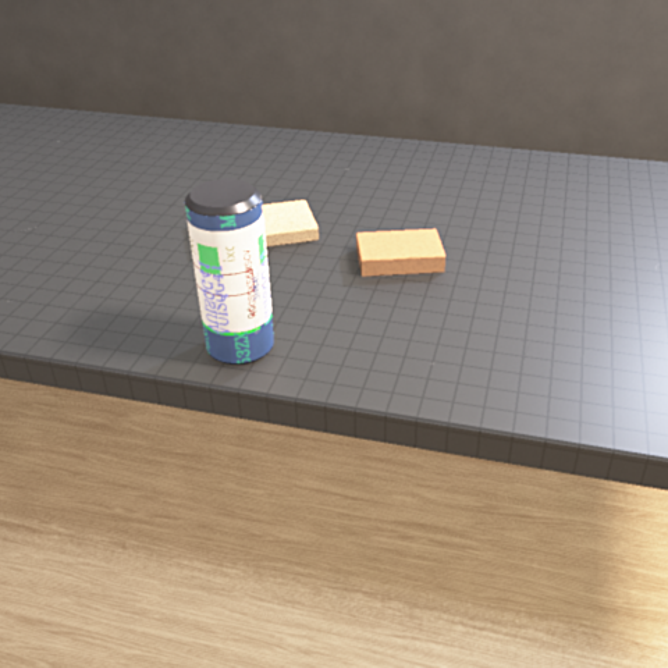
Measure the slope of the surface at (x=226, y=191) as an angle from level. Roughly 0°
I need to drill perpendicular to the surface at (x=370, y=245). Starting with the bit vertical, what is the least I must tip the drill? Roughly 0°
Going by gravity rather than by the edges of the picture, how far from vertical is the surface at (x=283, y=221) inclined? Roughly 90°
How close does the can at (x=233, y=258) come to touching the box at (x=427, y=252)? Roughly 12 cm
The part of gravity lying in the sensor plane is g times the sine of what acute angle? Roughly 54°
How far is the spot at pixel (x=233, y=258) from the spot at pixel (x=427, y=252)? Roughly 22 cm
